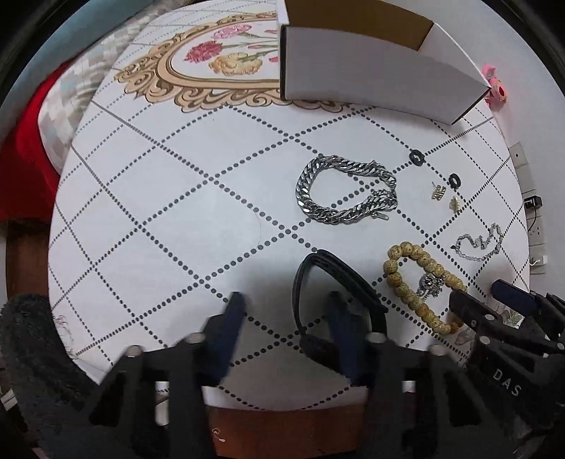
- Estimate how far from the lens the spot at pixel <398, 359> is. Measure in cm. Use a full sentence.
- Along the camera's viewing axis, the spot at pixel <398, 359> is 6.2 cm out.
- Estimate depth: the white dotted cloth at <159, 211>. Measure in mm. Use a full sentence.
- The white dotted cloth at <159, 211> appears at a camera distance of 131 mm.
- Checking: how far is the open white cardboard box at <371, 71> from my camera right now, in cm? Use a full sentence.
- The depth of the open white cardboard box at <371, 71> is 11.5 cm.
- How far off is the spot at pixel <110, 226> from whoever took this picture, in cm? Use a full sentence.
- From the viewpoint of this photo, the spot at pixel <110, 226> is 12.9 cm away.
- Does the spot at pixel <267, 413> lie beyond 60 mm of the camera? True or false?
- true
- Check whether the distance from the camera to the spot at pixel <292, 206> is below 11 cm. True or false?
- false
